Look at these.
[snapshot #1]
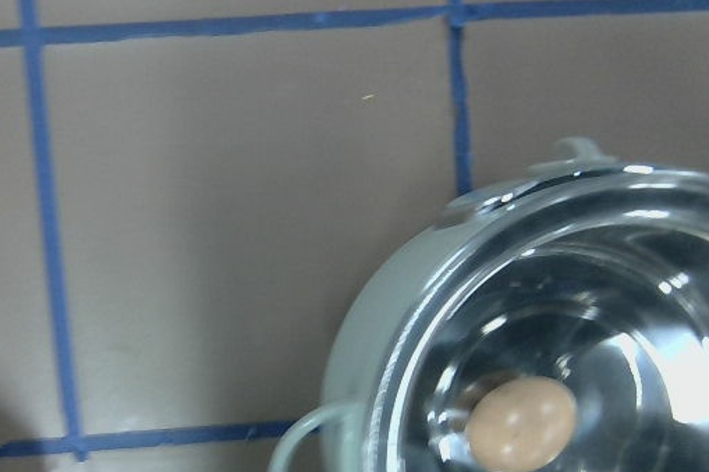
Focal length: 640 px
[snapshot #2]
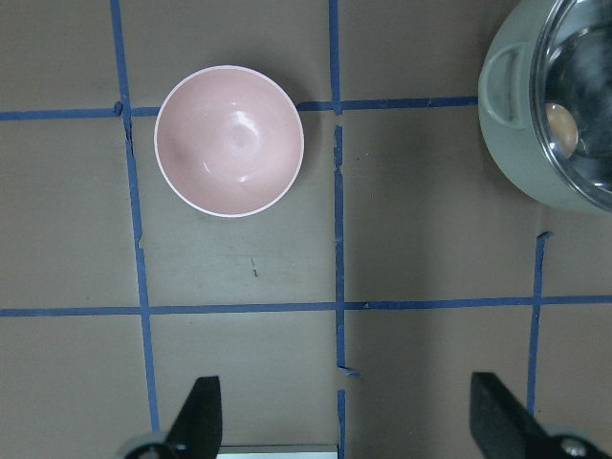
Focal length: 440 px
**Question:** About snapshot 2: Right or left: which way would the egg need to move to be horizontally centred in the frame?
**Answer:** left

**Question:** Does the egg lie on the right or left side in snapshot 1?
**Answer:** right

